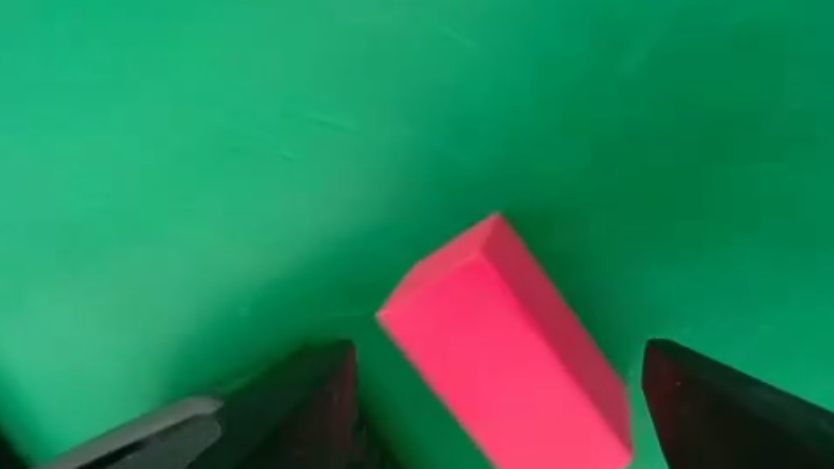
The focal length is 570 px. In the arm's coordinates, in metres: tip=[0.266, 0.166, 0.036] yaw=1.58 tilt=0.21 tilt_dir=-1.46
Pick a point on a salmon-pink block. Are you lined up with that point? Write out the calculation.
Salmon-pink block: at (478, 320)
Where the gripper would land: (515, 328)
Gap right in the picture ≈ -0.008 m
Gap up in the picture ≈ 0.001 m
Picture right, in the arm's axes = (cos(yaw), sin(yaw)) = (cos(1.58), sin(1.58)) = (-0.009, 1.000)
Picture up, in the arm's axes = (-sin(yaw), cos(yaw)) = (-1.000, -0.009)
Move = gap right * picture right + gap up * picture up = -0.008 * (-0.009, 1.000) + 0.001 * (-1.000, -0.009) = (-0.001, -0.008) m
Goal = tip + move = (0.266, 0.166) + (-0.001, -0.008) = (0.265, 0.158) m
Length of the move = sqrt((-0.001)^2 + (-0.008)^2) = 0.008 m
Lined up (within 0.02 m)? 0.008 < 0.02, so yes
